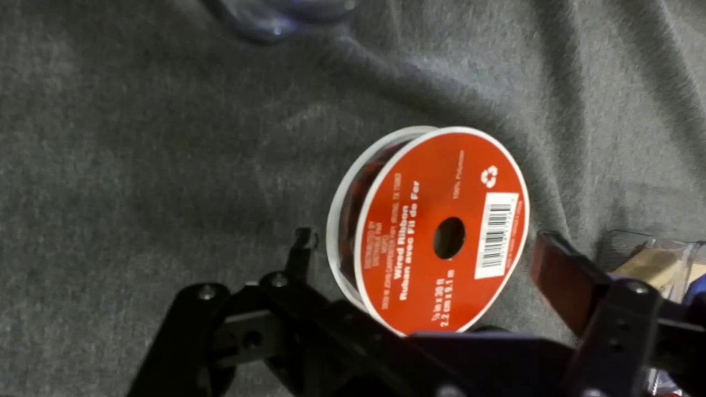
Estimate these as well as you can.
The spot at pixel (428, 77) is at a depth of 0.18 metres.
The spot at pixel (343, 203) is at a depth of 0.17 metres.
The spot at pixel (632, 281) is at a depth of 0.12 metres.
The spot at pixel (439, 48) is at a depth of 0.19 metres.
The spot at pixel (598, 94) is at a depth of 0.25 metres.
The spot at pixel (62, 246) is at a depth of 0.13 metres.
